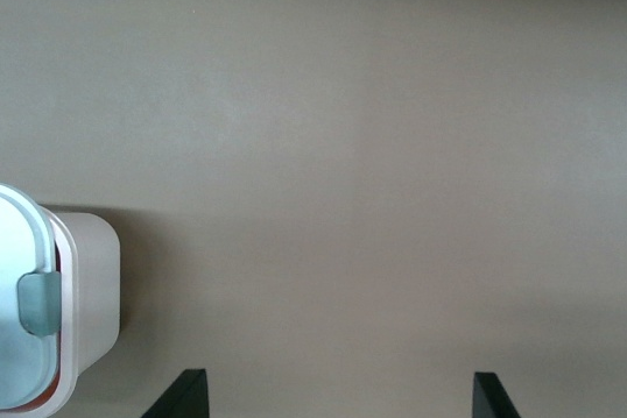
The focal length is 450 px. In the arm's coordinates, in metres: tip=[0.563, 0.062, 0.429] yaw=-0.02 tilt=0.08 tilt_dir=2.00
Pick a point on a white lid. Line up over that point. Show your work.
White lid: pixel (29, 281)
Spot straight below the gripper: (375, 249)
Gap right in the picture ≈ -0.326 m
Gap up in the picture ≈ -0.008 m
Picture right, in the arm's axes = (cos(yaw), sin(yaw)) = (cos(-0.02), sin(-0.02)) = (1.000, -0.020)
Picture up, in the arm's axes = (-sin(yaw), cos(yaw)) = (0.020, 1.000)
Move = gap right × picture right + gap up × picture up = -0.326 × (1.000, -0.020) + (-0.008) × (0.020, 1.000) = (-0.326, -0.001) m
Target = tip + move = (0.563, 0.062) + (-0.326, -0.001) = (0.237, 0.061) m
Distance to move = √((-0.326)² + (-0.001)²) = 0.326 m
Lined up before the move (within 0.02 m)? 0.326 ≥ 0.02, so no
